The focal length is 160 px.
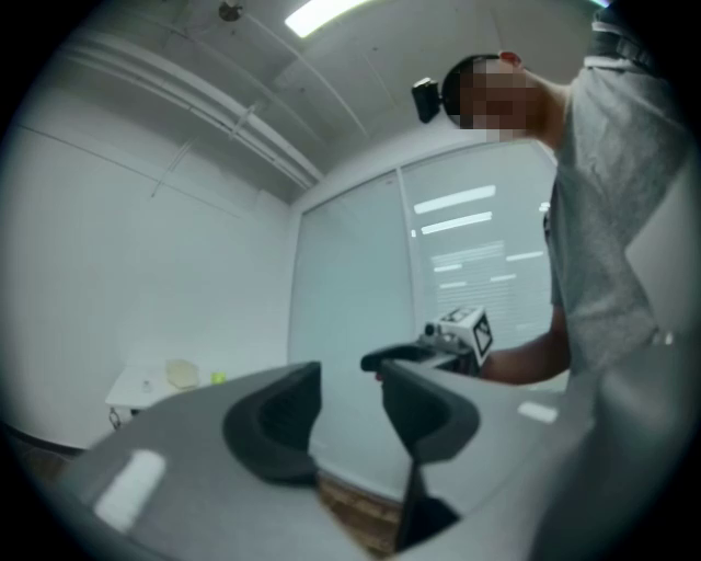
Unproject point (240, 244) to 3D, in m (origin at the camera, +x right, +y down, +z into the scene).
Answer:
(-1.061, -0.339, 1.372)

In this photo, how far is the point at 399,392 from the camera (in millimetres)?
82

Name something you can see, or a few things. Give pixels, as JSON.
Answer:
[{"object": "table", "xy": [141, 384]}]

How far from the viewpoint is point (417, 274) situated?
91.2cm

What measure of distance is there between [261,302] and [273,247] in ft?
2.034

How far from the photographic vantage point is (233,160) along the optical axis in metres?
1.335

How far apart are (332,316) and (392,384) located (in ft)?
3.689

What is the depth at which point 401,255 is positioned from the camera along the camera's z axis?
1.005 m

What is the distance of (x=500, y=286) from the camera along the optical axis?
2.218 feet

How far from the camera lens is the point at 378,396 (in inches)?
34.08

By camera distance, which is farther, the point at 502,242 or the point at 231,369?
the point at 231,369

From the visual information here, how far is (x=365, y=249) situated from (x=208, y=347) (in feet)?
4.772

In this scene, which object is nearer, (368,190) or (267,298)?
(368,190)

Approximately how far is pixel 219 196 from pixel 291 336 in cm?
149.1

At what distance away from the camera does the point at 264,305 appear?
150.6 cm

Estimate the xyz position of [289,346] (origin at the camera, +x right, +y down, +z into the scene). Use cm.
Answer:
(-55.8, 59.1, 135.9)

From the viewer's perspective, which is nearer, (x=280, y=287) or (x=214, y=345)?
(x=214, y=345)

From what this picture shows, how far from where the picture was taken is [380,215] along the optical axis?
1.162m
